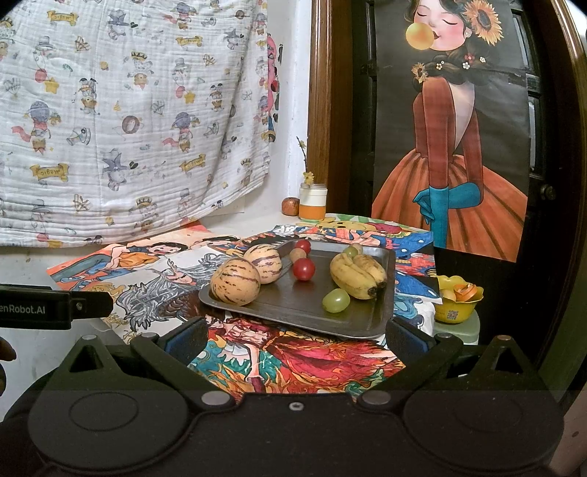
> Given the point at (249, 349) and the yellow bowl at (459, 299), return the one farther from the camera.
Seen from the camera, of the point at (249, 349) and the yellow bowl at (459, 299) the further one is the yellow bowl at (459, 299).
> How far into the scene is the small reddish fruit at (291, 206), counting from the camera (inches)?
Seen from the camera, the small reddish fruit at (291, 206) lies at a depth of 33.2 inches.
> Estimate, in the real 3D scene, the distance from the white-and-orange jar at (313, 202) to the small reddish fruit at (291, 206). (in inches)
Straight-line distance, the white-and-orange jar at (313, 202) to the small reddish fruit at (291, 206): 3.7 inches.
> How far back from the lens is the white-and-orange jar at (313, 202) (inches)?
The range from the camera to the white-and-orange jar at (313, 202) is 30.6 inches.
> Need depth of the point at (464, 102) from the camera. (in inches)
From where the picture was taken, the point at (464, 102) is about 28.4 inches away.
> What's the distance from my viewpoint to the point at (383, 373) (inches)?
The camera's distance to the point at (383, 373) comes out to 7.5 inches.
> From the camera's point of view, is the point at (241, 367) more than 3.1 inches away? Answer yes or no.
yes
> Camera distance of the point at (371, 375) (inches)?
The point at (371, 375) is at a depth of 7.4 inches.
